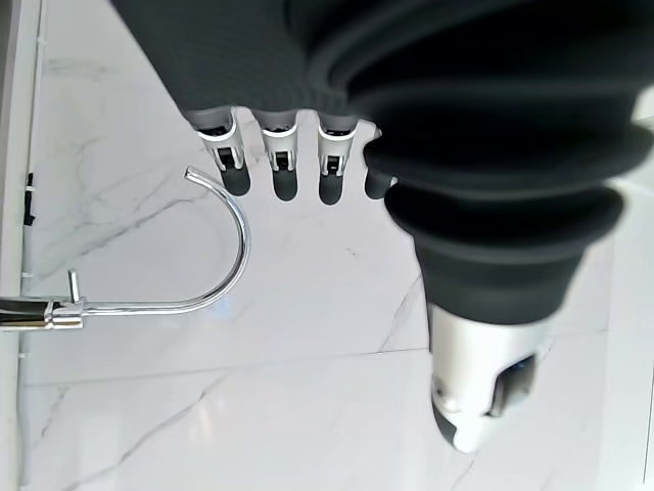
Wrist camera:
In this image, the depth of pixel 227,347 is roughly 61.6 cm.
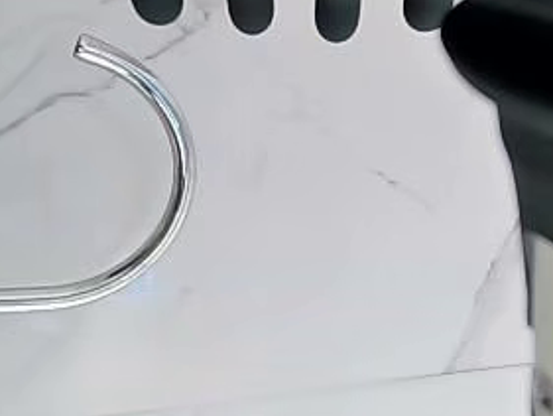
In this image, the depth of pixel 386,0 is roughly 73.1 cm.
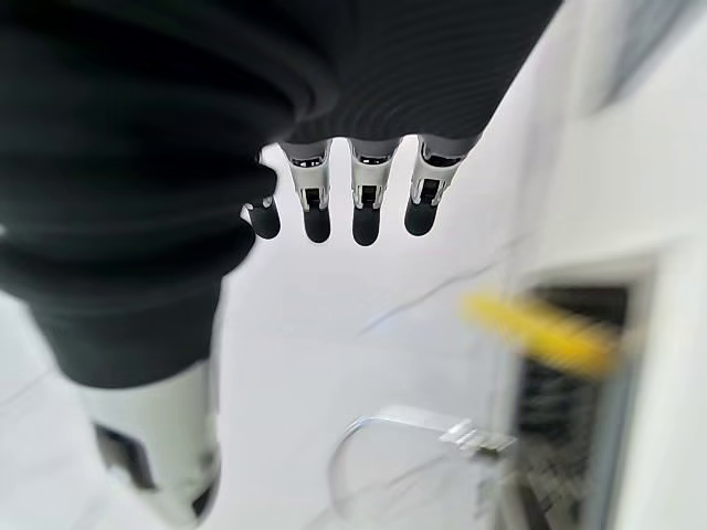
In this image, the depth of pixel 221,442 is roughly 86.9 cm.
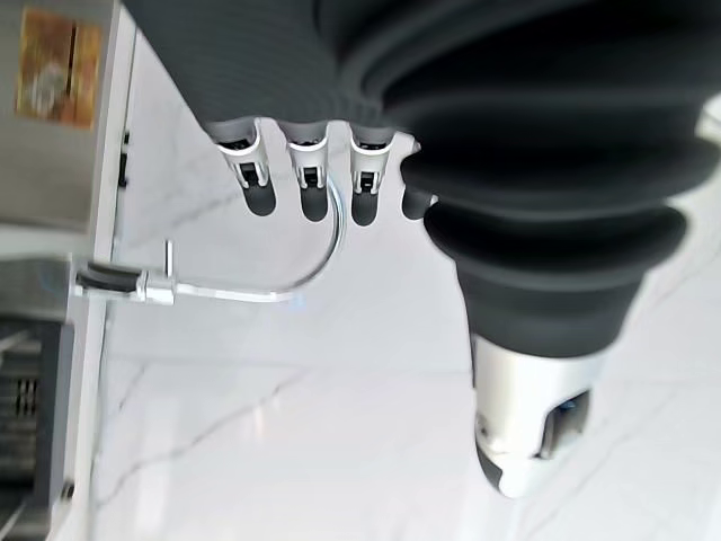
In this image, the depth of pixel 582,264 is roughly 5.6 cm.
